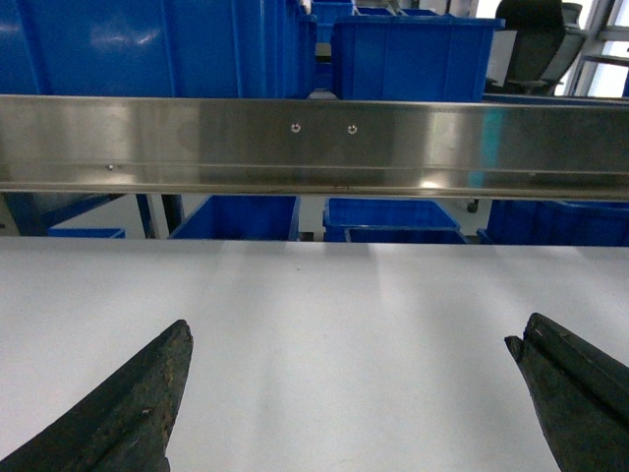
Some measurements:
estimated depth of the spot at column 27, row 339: 14.4 inches
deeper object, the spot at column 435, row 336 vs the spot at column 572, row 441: the spot at column 435, row 336
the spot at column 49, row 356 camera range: 13.7 inches
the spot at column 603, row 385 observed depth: 3.0 inches
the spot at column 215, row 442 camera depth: 11.1 inches
